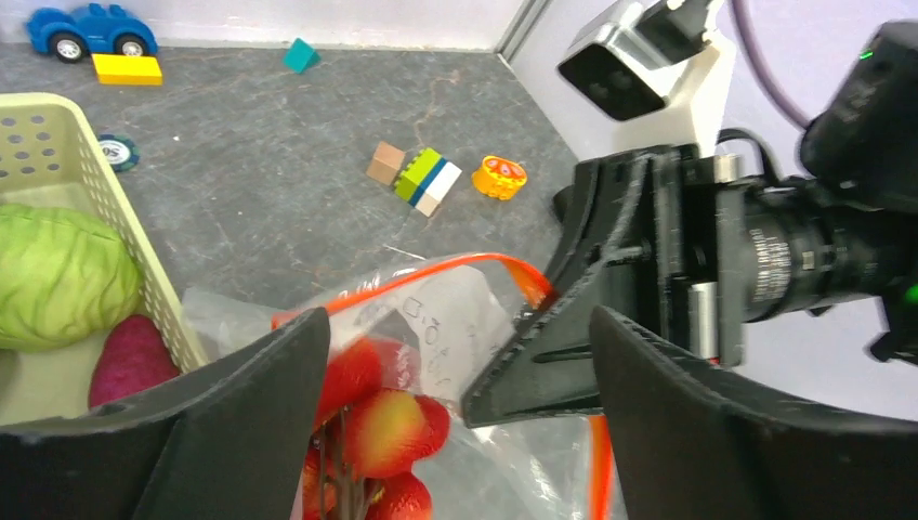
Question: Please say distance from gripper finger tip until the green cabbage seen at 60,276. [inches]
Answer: It's 9.7 inches.

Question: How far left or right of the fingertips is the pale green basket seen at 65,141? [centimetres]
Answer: For the pale green basket seen at 65,141: 28.6 centimetres left.

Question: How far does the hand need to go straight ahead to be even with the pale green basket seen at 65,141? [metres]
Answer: Estimated 0.200 metres.

